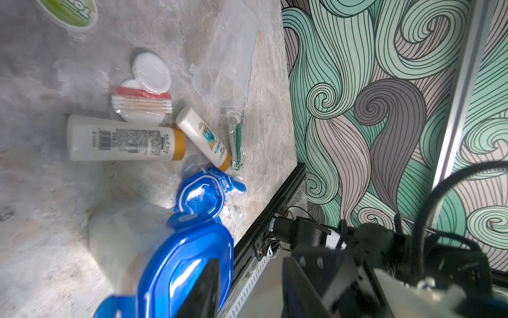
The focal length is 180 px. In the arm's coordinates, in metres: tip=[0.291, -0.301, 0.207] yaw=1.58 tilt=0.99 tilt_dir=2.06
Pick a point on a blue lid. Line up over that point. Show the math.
Blue lid: pixel (186, 269)
Spot straight below the gripper: (189, 234)
Error right in the image ≈ -0.003 m
Error up in the image ≈ -0.024 m
Image right, in the arm's axes = (cos(yaw), sin(yaw)) = (cos(1.58), sin(1.58)) = (-0.009, 1.000)
Image up, in the arm's axes = (-sin(yaw), cos(yaw)) = (-1.000, -0.009)
Move = error right * image right + error up * image up = -0.003 * (-0.009, 1.000) + (-0.024) * (-1.000, -0.009) = (0.024, -0.003) m
Goal = tip + move = (0.291, -0.301) + (0.024, -0.003) = (0.315, -0.304) m
Distance to move = sqrt(0.024^2 + (-0.003)^2) = 0.024 m
Lined up before moving (within 0.02 m)? 0.024 >= 0.02, so no
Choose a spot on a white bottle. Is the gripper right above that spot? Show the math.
White bottle: pixel (121, 142)
Spot straight below the gripper: (189, 234)
Error right in the image ≈ -0.002 m
Error up in the image ≈ 0.064 m
Image right, in the arm's axes = (cos(yaw), sin(yaw)) = (cos(1.58), sin(1.58)) = (-0.009, 1.000)
Image up, in the arm's axes = (-sin(yaw), cos(yaw)) = (-1.000, -0.009)
Move = error right * image right + error up * image up = -0.002 * (-0.009, 1.000) + 0.064 * (-1.000, -0.009) = (-0.064, -0.003) m
Goal = tip + move = (0.291, -0.301) + (-0.064, -0.003) = (0.227, -0.304) m
Distance to move = sqrt((-0.064)^2 + (-0.003)^2) = 0.064 m
Lined up (within 0.02 m)? 0.064 >= 0.02, so no
